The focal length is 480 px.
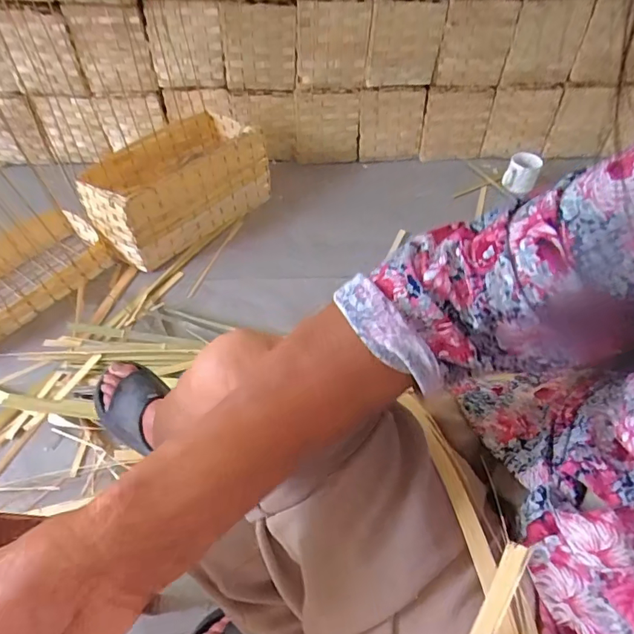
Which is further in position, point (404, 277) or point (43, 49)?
point (43, 49)

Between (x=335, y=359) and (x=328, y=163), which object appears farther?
(x=328, y=163)

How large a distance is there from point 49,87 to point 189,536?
1.413 metres

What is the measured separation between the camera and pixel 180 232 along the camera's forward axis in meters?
1.143

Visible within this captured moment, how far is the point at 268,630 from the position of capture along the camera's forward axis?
17.12 inches

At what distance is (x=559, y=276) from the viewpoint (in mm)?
228

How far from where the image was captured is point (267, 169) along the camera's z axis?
4.169 ft

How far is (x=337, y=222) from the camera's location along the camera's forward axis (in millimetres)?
1323

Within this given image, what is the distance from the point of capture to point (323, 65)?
1.223m

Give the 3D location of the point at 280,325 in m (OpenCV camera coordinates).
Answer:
(-0.081, 0.019, 1.064)

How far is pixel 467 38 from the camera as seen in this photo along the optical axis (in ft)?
3.878

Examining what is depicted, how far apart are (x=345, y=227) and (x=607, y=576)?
114.2 cm

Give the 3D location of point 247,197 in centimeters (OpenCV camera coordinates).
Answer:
(-18.3, -31.2, 125.7)

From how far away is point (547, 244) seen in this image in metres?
0.230

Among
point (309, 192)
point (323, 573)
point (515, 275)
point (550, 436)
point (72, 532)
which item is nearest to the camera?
point (72, 532)

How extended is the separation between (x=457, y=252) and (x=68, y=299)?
3.476ft

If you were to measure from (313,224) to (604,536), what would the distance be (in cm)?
114.8

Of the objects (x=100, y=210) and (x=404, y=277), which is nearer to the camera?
(x=404, y=277)

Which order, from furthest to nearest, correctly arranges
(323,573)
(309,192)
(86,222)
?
1. (309,192)
2. (86,222)
3. (323,573)

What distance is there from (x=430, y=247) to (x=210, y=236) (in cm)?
100.9

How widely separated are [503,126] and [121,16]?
104.1 cm

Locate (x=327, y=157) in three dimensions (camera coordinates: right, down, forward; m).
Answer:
(0.031, -0.461, 1.391)

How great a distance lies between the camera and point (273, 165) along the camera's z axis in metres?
1.345
